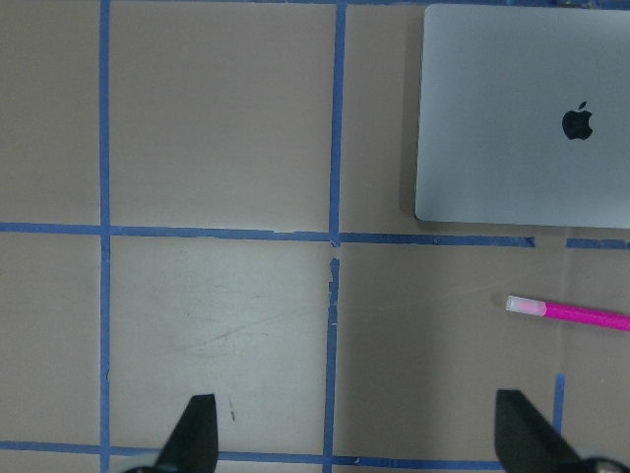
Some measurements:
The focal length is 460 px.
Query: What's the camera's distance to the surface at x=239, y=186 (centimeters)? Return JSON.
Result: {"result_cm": 47.7}
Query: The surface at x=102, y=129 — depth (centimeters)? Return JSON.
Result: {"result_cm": 47.7}
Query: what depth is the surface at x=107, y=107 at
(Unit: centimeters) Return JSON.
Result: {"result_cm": 47.6}
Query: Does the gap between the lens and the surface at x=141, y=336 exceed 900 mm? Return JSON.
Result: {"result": false}
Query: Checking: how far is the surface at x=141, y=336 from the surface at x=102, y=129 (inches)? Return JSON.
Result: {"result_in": 8.8}
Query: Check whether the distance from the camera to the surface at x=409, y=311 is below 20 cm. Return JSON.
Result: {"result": false}
